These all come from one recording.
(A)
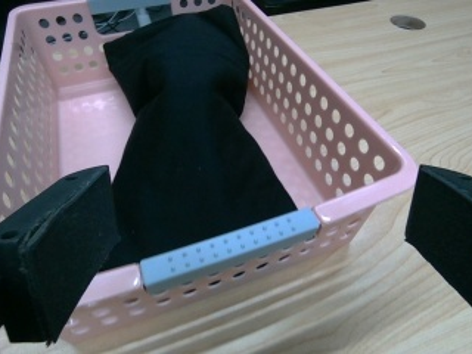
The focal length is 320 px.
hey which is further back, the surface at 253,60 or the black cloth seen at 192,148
surface at 253,60
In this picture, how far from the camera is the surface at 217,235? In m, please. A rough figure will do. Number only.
0.19
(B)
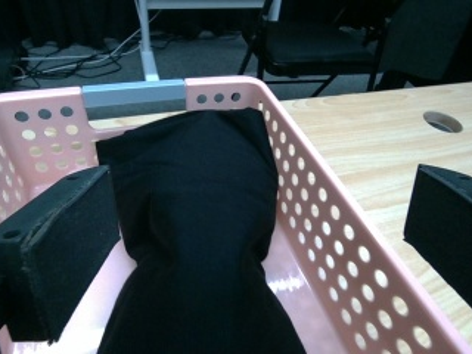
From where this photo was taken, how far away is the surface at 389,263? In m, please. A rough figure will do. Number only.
0.16
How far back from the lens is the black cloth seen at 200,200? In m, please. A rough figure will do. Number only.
0.18
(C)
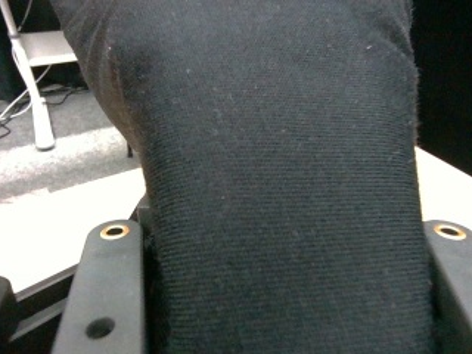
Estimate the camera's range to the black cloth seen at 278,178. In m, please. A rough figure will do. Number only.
0.06
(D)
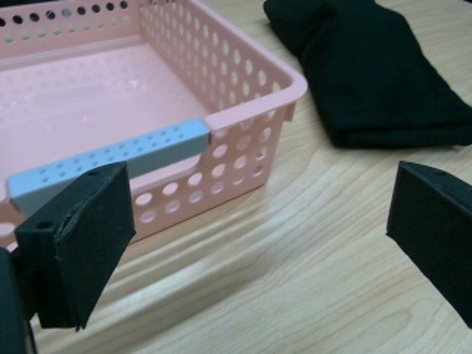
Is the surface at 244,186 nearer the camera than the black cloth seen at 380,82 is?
Yes.
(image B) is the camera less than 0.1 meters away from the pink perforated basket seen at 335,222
No.
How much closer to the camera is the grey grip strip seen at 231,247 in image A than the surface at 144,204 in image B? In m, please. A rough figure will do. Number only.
0.06
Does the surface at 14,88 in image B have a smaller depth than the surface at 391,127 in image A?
No.
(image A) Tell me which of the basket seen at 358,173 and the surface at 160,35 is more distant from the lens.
surface at 160,35
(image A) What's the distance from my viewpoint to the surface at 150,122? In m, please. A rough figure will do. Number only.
0.22
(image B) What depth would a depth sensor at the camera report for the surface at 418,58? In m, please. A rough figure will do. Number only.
1.28
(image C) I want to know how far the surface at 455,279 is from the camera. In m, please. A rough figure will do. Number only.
0.06
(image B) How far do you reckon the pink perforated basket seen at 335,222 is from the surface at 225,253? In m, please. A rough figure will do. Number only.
0.08
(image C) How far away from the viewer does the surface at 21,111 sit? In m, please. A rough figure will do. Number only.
1.72
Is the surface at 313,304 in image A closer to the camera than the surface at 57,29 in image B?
Yes.
